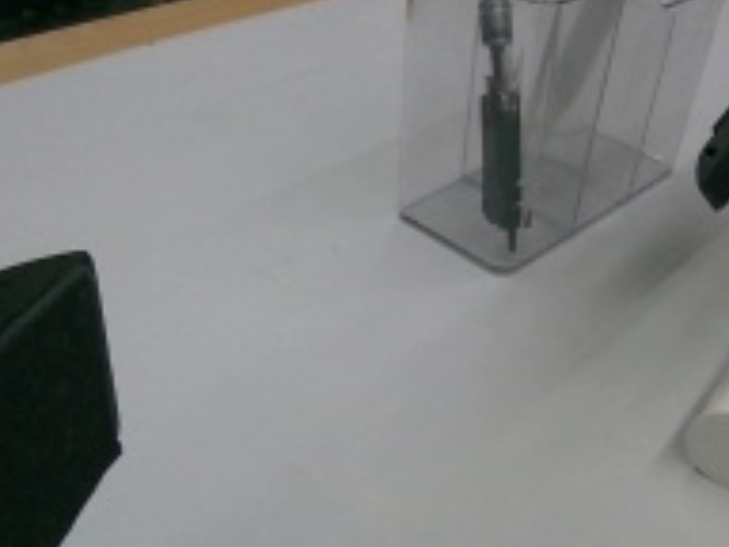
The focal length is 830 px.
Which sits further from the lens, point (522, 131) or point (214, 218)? Point (214, 218)
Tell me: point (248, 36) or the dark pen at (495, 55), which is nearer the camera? The dark pen at (495, 55)
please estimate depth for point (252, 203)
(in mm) 347 mm
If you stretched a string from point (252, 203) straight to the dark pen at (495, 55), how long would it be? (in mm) 126 mm
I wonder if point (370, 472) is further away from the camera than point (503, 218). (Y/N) N
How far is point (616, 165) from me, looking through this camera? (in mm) 324 mm
